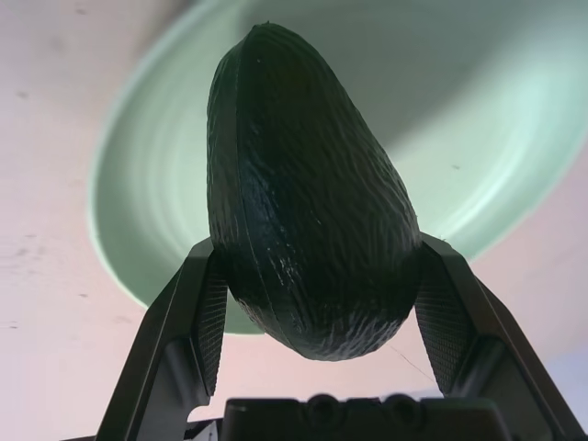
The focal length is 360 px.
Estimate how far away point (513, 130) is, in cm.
16.7
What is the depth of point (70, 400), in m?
0.32
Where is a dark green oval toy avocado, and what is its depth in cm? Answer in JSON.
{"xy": [315, 234], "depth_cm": 8.5}
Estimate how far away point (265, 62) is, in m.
0.09
